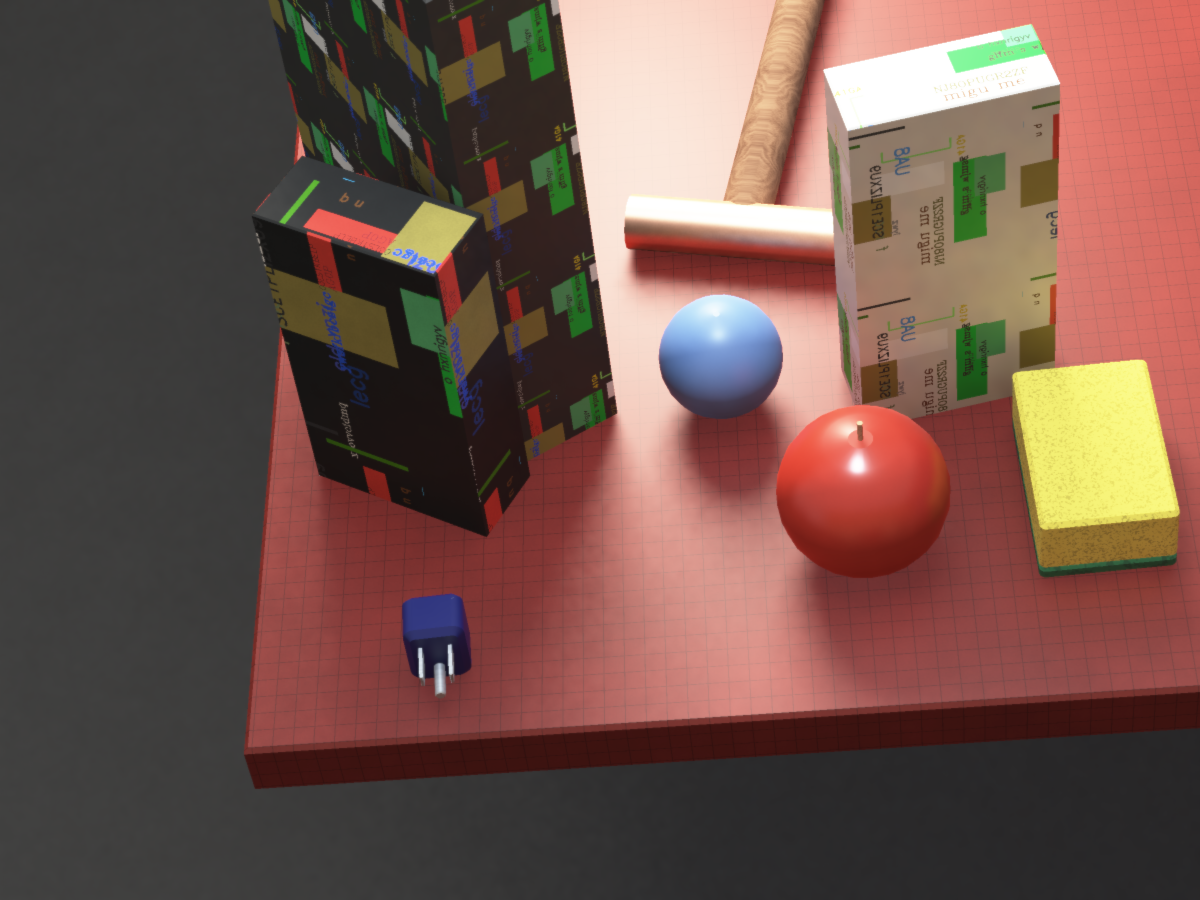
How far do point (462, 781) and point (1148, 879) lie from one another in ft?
1.750

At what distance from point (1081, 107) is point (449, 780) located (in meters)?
1.035

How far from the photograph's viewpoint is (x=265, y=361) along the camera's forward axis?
8.865 feet

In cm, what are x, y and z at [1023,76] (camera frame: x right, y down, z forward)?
(17.5, -15.5, 125.5)

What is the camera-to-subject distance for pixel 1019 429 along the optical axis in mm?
1343

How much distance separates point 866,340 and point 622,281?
16.6 centimetres

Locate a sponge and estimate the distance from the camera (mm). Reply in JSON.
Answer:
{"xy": [1094, 469], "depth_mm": 1310}

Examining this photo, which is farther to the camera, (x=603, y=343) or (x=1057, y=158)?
(x=603, y=343)

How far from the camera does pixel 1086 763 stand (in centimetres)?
233.2

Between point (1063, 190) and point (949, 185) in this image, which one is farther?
point (1063, 190)

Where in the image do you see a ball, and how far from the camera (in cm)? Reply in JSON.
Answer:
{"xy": [720, 356], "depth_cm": 135.7}

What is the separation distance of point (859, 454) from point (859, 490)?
16mm

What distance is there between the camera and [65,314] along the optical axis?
9.076 feet

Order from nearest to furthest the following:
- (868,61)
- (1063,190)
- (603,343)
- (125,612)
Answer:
1. (868,61)
2. (603,343)
3. (1063,190)
4. (125,612)

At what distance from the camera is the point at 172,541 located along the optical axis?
8.443 feet

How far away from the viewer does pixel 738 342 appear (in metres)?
1.359

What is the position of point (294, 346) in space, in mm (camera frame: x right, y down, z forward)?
(-134, -45, 1331)

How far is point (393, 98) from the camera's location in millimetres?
1280

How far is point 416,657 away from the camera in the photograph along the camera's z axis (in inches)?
51.23
